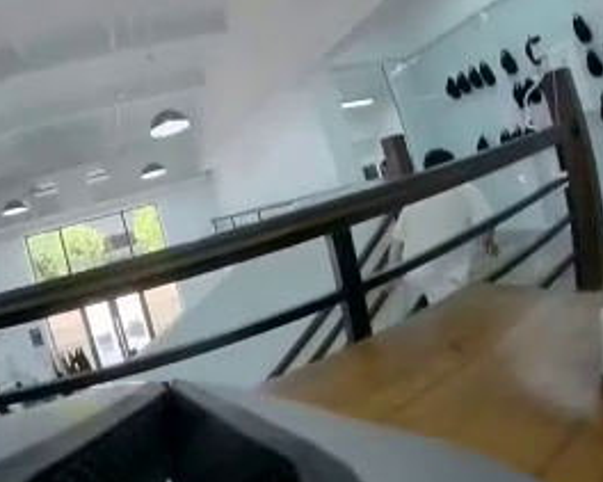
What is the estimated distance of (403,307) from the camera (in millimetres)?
2901

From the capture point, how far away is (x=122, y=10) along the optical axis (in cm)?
304.4

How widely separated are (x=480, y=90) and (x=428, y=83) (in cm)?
73.9

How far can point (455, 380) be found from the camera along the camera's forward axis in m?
0.541

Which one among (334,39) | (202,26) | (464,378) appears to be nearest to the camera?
(464,378)

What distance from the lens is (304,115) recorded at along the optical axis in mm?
3873

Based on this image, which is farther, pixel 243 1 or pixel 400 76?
pixel 400 76

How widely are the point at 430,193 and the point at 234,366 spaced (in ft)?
5.864

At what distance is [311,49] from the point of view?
303.6cm

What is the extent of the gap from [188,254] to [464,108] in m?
4.283

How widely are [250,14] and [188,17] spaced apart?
2.929 feet

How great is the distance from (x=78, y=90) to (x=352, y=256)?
16.509 feet

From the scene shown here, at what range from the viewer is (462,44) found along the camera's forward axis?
3.722 m

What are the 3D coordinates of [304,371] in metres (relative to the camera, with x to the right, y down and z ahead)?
(0.015, 0.252, 0.680)

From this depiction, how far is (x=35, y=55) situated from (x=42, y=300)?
13.972 feet

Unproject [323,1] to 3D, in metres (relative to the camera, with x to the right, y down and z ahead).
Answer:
(0.312, -2.001, 2.657)

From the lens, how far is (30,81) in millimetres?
3260

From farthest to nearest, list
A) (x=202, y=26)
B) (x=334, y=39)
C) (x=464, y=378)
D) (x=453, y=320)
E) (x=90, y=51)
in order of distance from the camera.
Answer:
1. (x=202, y=26)
2. (x=90, y=51)
3. (x=334, y=39)
4. (x=453, y=320)
5. (x=464, y=378)

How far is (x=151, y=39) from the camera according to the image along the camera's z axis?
3.700m

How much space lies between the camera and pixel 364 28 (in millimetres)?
2615

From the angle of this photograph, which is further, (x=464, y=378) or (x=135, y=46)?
(x=135, y=46)

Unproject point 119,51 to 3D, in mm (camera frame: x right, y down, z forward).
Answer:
(-2214, -2515, 3657)

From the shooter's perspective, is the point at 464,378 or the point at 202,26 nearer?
the point at 464,378
